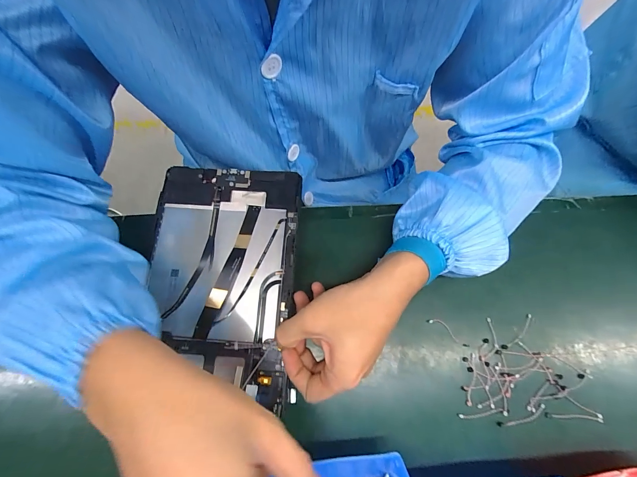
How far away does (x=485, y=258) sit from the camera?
0.846ft

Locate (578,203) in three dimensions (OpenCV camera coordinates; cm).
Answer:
(30.2, -4.1, 34.5)

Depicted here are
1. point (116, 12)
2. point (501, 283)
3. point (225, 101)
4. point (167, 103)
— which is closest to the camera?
point (116, 12)

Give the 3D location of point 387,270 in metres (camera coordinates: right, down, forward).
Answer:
(0.055, 0.026, 0.236)

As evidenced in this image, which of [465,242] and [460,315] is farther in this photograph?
[460,315]

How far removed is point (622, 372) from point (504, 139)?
256 mm

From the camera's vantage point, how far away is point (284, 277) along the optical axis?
29.4 cm

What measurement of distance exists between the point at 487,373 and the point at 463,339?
0.118 feet

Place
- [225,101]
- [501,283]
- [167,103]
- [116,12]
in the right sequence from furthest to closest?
[501,283], [225,101], [167,103], [116,12]

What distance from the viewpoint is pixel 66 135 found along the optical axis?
0.789 feet

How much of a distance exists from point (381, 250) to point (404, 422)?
166 mm

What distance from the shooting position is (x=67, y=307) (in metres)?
0.17

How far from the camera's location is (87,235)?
0.21 meters

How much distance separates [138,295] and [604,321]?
1.414 ft

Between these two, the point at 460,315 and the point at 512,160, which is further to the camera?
the point at 460,315

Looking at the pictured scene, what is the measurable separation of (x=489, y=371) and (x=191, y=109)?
374 millimetres

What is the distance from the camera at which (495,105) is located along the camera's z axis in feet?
0.88

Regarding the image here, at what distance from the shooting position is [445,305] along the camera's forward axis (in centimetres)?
30.9

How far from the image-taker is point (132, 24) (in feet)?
0.69

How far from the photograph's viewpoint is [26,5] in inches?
7.39

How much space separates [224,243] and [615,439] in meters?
0.42

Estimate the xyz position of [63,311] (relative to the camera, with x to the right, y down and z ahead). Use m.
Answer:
(-0.142, 0.041, 0.165)

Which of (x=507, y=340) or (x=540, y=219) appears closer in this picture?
(x=507, y=340)
